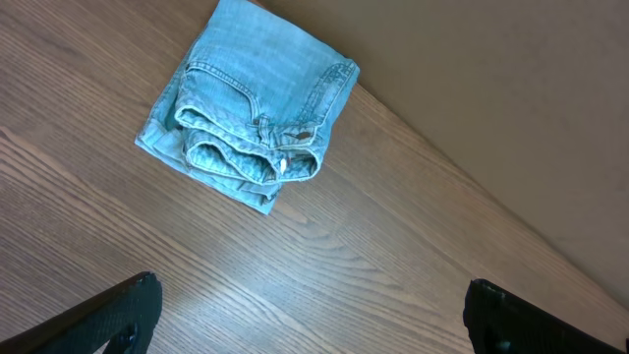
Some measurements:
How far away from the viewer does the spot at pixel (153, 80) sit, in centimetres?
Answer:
The depth is 42.8 cm.
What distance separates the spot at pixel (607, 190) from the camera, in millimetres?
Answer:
That's 457 mm.
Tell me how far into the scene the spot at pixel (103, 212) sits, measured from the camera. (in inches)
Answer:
The depth is 14.5 in.
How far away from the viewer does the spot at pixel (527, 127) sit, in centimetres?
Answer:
That's 44.4 cm.
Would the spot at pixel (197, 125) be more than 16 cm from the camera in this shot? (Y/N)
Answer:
Y.
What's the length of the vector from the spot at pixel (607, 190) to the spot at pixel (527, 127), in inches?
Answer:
I get 6.1 in.
